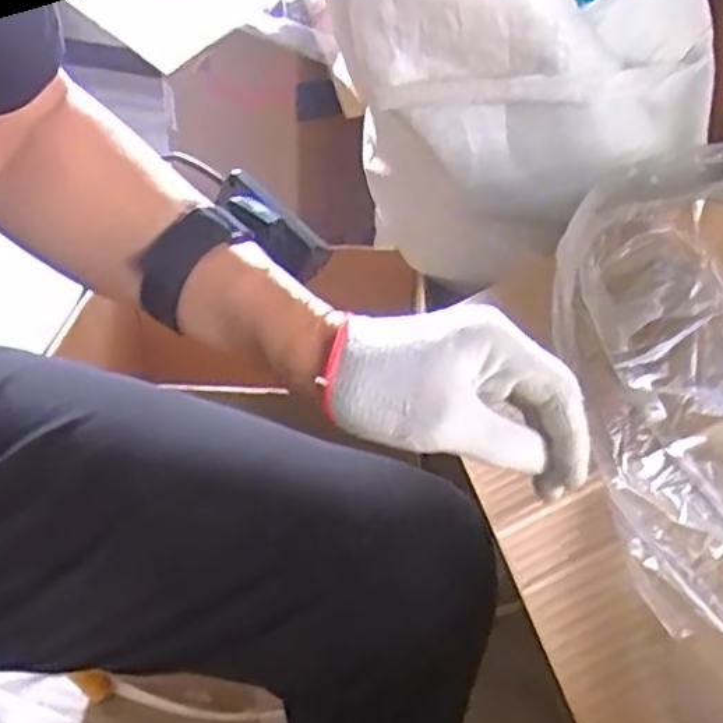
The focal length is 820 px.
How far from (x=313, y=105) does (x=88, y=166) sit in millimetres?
874

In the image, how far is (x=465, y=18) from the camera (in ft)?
2.02

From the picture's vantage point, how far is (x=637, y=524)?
40.2 cm

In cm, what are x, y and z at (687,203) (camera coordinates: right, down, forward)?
(24.1, -11.7, 58.5)

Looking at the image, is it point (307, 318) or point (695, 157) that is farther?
point (695, 157)

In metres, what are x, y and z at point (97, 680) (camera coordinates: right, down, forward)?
(-0.280, 0.337, 0.911)

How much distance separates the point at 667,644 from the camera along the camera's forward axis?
357 millimetres

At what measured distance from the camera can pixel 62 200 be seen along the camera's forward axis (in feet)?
1.32

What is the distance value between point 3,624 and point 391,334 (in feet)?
0.87

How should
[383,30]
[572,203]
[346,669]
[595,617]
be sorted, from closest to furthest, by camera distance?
[595,617]
[346,669]
[383,30]
[572,203]

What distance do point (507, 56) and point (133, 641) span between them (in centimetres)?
49.0

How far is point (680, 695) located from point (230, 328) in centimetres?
25.5

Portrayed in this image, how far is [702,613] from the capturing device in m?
0.36

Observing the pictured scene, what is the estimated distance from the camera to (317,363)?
38.0 centimetres

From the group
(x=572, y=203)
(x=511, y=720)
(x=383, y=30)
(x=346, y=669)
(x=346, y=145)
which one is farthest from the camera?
(x=346, y=145)

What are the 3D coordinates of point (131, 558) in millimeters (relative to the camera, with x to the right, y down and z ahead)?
(-126, 108, 467)

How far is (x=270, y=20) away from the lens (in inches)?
43.70

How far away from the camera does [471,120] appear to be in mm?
687

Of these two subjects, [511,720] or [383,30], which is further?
[511,720]

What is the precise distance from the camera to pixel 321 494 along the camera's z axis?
17.55 inches

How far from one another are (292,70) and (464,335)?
97.3 centimetres

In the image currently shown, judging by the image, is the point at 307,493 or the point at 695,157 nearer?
the point at 307,493

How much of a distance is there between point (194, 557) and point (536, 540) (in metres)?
0.19
